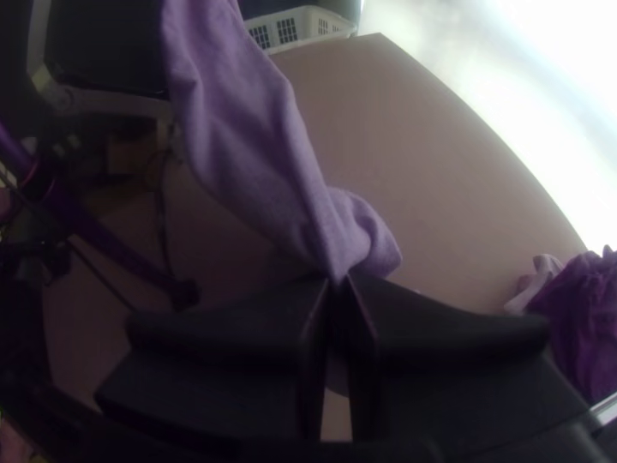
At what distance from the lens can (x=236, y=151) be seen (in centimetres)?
11.3

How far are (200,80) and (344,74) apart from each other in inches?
27.66

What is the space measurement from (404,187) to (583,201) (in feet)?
1.618

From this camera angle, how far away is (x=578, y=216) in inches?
18.83

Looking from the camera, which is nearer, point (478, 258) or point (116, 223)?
point (478, 258)

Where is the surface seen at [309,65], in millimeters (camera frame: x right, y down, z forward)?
(-5, -462, 733)

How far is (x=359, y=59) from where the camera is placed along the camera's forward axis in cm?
73.4

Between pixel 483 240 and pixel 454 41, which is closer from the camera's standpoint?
pixel 483 240

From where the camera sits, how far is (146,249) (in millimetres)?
518

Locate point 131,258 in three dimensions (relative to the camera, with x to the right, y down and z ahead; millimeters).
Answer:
(-225, 40, 325)

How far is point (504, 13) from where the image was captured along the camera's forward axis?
48.1 cm

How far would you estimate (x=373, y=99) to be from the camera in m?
0.645

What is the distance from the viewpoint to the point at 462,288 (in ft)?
1.415

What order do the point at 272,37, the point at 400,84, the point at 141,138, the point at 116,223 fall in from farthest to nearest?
1. the point at 141,138
2. the point at 272,37
3. the point at 400,84
4. the point at 116,223

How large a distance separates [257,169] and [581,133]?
772 millimetres

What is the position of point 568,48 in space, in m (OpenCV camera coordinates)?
(0.588, -0.402, 0.368)

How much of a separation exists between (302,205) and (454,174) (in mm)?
521

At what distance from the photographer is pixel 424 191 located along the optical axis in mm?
519

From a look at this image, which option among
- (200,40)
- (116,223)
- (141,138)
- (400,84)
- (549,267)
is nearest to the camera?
(200,40)

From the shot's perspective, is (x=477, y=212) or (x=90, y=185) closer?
(x=477, y=212)

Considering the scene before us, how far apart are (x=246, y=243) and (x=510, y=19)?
0.841 metres

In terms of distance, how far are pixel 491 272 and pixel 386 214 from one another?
0.217 m

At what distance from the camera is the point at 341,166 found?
1.838 feet
